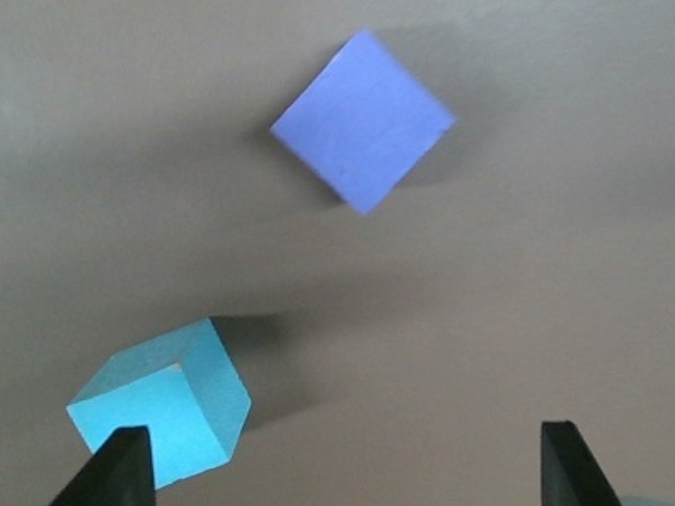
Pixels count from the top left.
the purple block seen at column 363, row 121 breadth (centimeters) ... 5.9
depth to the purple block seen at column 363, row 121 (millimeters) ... 293
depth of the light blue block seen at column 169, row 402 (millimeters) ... 315
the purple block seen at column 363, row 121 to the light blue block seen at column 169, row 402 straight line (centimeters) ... 16.4
